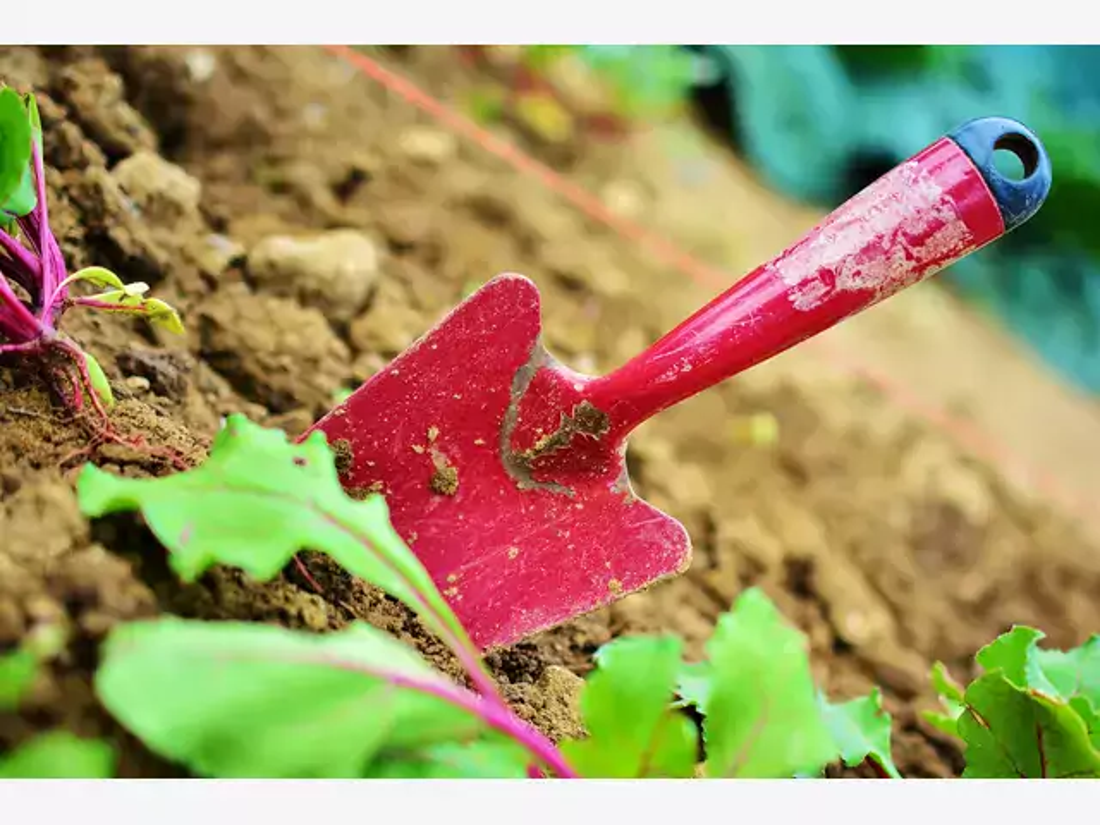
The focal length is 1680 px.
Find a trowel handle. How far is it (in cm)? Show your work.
Pixel: (843, 265)
Edges: (605, 409), (1038, 145)
Span in the image = sqrt((1038 - 605)^2 + (409 - 145)^2) = 507 px
Actual span ≈ 14.2 cm
Distance from the camera = focal length * actual span / span in the image = 1680 * 14.2 / 507 = 47.1 cm
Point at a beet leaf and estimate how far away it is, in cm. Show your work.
Pixel: (296, 703)
Edges: (97, 672), (530, 755)
Span in the image = sqrt((530 - 97)^2 + (755 - 672)^2) = 441 px
Actual span ≈ 9.3 cm
Distance from the camera = focal length * actual span / span in the image = 1680 * 9.3 / 441 = 35.4 cm
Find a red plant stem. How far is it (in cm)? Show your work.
Pixel: (475, 708)
Edges: (299, 657), (578, 777)
Span in the image = sqrt((578 - 299)^2 + (777 - 657)^2) = 304 px
Actual span ≈ 7.0 cm
Distance from the camera = focal length * actual span / span in the image = 1680 * 7.0 / 304 = 38.7 cm
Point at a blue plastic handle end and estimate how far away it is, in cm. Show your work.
Pixel: (997, 183)
Edges: (978, 119), (1035, 212)
Span in the image = sqrt((1035 - 978)^2 + (212 - 119)^2) = 109 px
Actual span ≈ 3.0 cm
Distance from the camera = focal length * actual span / span in the image = 1680 * 3.0 / 109 = 46.2 cm
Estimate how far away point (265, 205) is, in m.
0.652
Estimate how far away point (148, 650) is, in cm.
34.4
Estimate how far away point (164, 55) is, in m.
0.637
